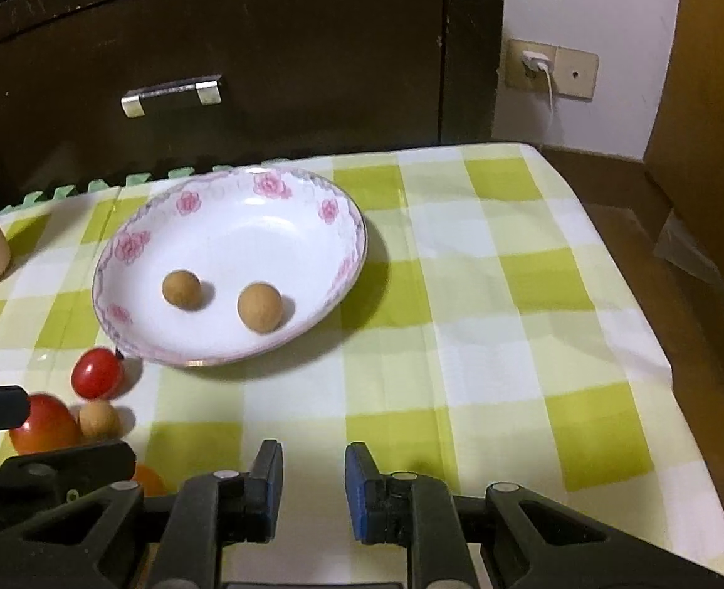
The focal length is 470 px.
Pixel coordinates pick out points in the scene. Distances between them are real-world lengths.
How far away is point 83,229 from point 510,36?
2.288ft

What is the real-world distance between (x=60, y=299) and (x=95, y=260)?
0.045 meters

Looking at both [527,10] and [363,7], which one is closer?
[363,7]

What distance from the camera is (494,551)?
78 millimetres

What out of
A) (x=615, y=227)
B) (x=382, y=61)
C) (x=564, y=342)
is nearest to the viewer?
(x=564, y=342)

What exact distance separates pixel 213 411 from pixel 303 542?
0.300 ft

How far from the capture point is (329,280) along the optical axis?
0.950 feet

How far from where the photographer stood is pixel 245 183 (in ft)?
1.145

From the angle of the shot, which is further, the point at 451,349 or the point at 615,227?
the point at 615,227

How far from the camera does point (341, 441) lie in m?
0.233

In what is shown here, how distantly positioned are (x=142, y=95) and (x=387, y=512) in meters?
0.381

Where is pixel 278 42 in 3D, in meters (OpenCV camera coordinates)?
(-0.062, -0.205, 0.334)

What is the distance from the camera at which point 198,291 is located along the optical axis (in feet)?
0.935

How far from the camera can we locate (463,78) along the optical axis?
355 mm

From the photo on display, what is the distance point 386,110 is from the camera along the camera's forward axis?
38.1cm

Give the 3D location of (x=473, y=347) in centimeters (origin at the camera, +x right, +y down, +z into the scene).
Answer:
(6.6, 3.0, 26.9)

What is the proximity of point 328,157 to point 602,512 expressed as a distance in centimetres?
34.3

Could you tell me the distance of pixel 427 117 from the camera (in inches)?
15.14

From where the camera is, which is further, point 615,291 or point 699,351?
point 699,351

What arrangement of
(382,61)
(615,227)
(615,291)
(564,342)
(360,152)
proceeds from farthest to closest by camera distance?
(615,227)
(360,152)
(382,61)
(615,291)
(564,342)

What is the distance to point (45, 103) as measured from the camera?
0.346 metres

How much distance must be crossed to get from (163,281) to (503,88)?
0.691m

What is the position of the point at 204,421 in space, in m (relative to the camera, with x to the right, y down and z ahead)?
(-0.088, 0.070, 0.243)
